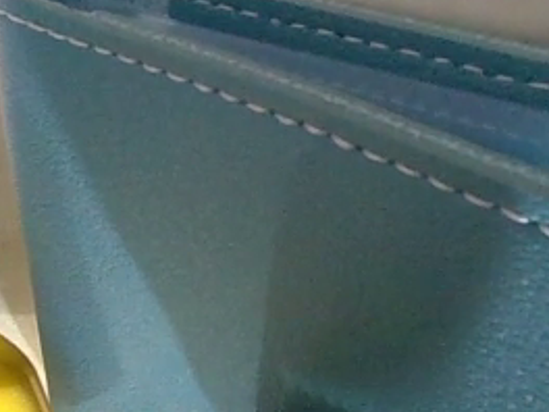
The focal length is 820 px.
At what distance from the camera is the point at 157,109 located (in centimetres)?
7.3

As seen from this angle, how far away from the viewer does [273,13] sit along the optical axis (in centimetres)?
7.4

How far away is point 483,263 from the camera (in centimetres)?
6.2

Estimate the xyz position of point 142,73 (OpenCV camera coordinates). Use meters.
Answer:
(-0.012, -0.012, 0.072)

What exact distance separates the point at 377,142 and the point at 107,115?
2.8 cm

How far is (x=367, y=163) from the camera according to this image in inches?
2.51

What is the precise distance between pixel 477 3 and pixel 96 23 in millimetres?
33

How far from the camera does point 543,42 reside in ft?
0.212

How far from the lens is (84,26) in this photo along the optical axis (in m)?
0.073

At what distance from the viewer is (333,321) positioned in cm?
7.4

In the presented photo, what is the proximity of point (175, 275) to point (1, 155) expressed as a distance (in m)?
0.043

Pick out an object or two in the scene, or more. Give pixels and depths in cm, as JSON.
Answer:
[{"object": "card holder", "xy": [315, 296], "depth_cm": 7.4}]

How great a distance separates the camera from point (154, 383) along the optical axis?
3.77 inches

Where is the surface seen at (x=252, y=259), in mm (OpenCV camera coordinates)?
(-2, 5, 76)
